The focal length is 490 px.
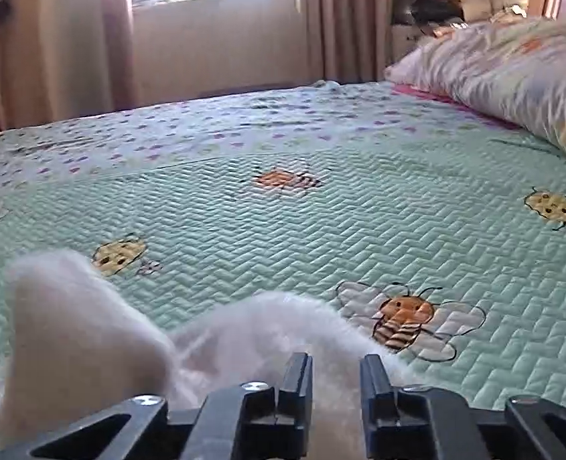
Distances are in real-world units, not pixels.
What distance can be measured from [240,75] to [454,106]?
1.419 meters

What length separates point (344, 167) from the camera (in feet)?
2.614

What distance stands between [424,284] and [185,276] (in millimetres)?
244

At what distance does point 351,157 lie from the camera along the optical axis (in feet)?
2.766

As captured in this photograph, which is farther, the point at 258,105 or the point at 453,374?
the point at 258,105

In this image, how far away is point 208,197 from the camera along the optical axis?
72.7 cm

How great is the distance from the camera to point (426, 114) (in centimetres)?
111.9

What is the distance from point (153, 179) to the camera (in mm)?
832

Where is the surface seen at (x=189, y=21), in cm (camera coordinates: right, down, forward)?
(-47.0, -101.3, 226.0)

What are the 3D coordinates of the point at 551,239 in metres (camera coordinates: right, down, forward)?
(0.301, 0.009, 0.504)

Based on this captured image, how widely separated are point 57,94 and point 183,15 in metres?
0.704

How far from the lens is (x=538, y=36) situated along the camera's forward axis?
0.958 metres

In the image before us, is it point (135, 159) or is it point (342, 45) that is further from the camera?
point (342, 45)

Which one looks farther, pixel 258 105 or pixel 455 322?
pixel 258 105

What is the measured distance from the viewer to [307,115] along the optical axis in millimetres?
1186

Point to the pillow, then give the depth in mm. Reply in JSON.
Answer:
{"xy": [525, 76], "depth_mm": 852}

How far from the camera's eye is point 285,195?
0.699m

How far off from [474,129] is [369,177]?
0.384 meters
